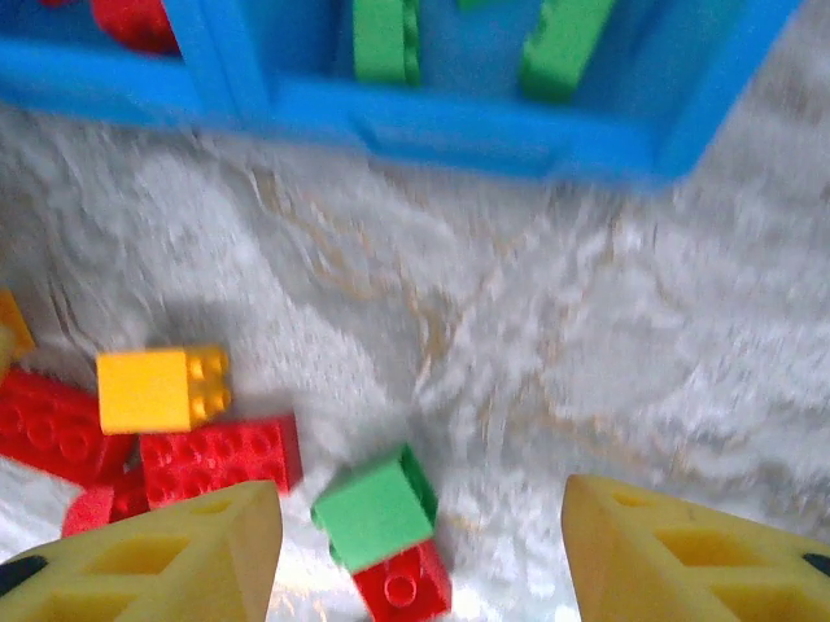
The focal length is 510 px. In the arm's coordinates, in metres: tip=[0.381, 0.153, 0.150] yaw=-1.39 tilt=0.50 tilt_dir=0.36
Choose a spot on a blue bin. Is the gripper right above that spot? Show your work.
Blue bin: at (263, 70)
Going straight down, the gripper lands at: (448, 405)
Offset right in the image ≈ -0.054 m
Offset up in the image ≈ 0.117 m
Image right, in the arm's axes = (cos(yaw), sin(yaw)) = (cos(-1.39), sin(-1.39)) = (0.180, -0.984)
Image up, in the arm's axes = (-sin(yaw), cos(yaw)) = (0.984, 0.180)
Move = offset right * image right + offset up * image up = -0.054 * (0.180, -0.984) + 0.117 * (0.984, 0.180) = (0.105, 0.074) m
Target = tip + move = (0.381, 0.153) + (0.105, 0.074) = (0.486, 0.227) m
Distance to move = sqrt(0.105^2 + 0.074^2) = 0.128 m
Lined up (within 0.02 m)? 0.128 >= 0.02, so no
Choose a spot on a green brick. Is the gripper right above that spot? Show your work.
Green brick: at (379, 512)
Going straight down, the gripper lands at: (448, 405)
Offset right in the image ≈ -0.026 m
Offset up in the image ≈ -0.037 m
Image right, in the arm's axes = (cos(yaw), sin(yaw)) = (cos(-1.39), sin(-1.39)) = (0.180, -0.984)
Image up, in the arm's axes = (-sin(yaw), cos(yaw)) = (0.984, 0.180)
Move = offset right * image right + offset up * image up = -0.026 * (0.180, -0.984) + (-0.037) * (0.984, 0.180) = (-0.041, 0.019) m
Target = tip + move = (0.381, 0.153) + (-0.041, 0.019) = (0.340, 0.172) m
Distance to move = sqrt((-0.041)^2 + 0.019^2) = 0.045 m
Lined up (within 0.02 m)? 0.045 >= 0.02, so no
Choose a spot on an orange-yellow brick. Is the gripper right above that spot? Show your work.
Orange-yellow brick: at (171, 389)
Going straight down, the gripper lands at: (448, 405)
Offset right in the image ≈ -0.109 m
Offset up in the image ≈ 0.011 m
Image right, in the arm's axes = (cos(yaw), sin(yaw)) = (cos(-1.39), sin(-1.39)) = (0.180, -0.984)
Image up, in the arm's axes = (-sin(yaw), cos(yaw)) = (0.984, 0.180)
Move = offset right * image right + offset up * image up = -0.109 * (0.180, -0.984) + 0.011 * (0.984, 0.180) = (-0.009, 0.109) m
Target = tip + move = (0.381, 0.153) + (-0.009, 0.109) = (0.372, 0.262) m
Distance to move = sqrt((-0.009)^2 + 0.109^2) = 0.109 m
Lined up (within 0.02 m)? 0.109 >= 0.02, so no
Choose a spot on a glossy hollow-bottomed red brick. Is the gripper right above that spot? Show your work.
Glossy hollow-bottomed red brick: at (49, 426)
Going straight down, the gripper lands at: (448, 405)
Offset right in the image ≈ -0.173 m
Offset up in the image ≈ -0.006 m
Image right, in the arm's axes = (cos(yaw), sin(yaw)) = (cos(-1.39), sin(-1.39)) = (0.180, -0.984)
Image up, in the arm's axes = (-sin(yaw), cos(yaw)) = (0.984, 0.180)
Move = offset right * image right + offset up * image up = -0.173 * (0.180, -0.984) + (-0.006) * (0.984, 0.180) = (-0.037, 0.169) m
Target = tip + move = (0.381, 0.153) + (-0.037, 0.169) = (0.344, 0.322) m
Distance to move = sqrt((-0.037)^2 + 0.169^2) = 0.173 m
Lined up (within 0.02 m)? 0.173 >= 0.02, so no
